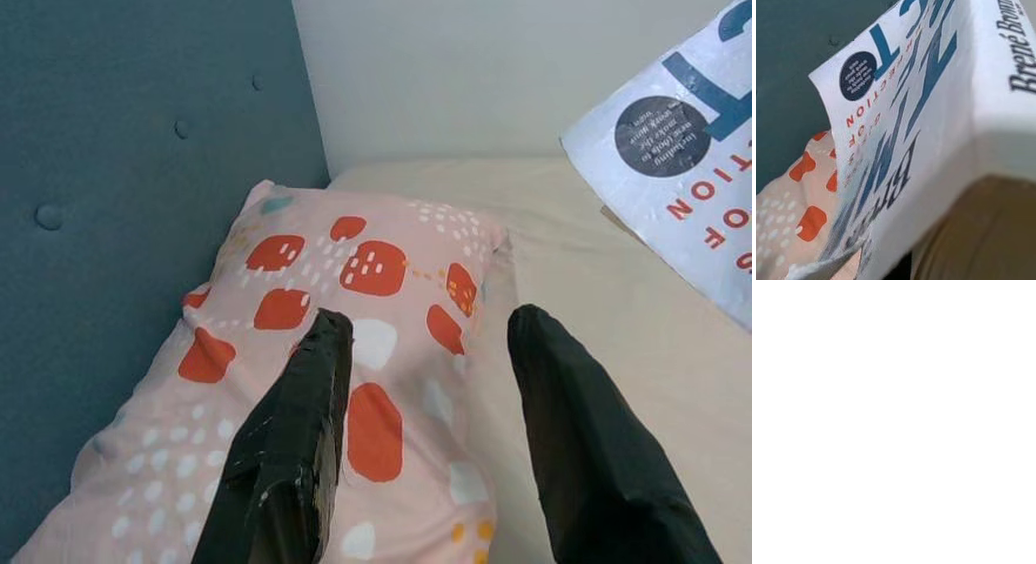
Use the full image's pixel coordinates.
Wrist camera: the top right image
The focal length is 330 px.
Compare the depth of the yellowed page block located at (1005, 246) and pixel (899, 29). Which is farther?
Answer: Pixel (899, 29) is the farther one.
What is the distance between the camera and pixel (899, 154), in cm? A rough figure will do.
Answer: That's 9 centimeters.
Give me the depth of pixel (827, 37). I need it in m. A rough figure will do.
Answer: Roughly 0.72 meters from the viewpoint.
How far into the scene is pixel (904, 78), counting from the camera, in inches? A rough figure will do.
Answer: Close to 6 inches.
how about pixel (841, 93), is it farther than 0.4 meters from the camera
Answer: no
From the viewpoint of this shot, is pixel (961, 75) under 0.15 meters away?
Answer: yes
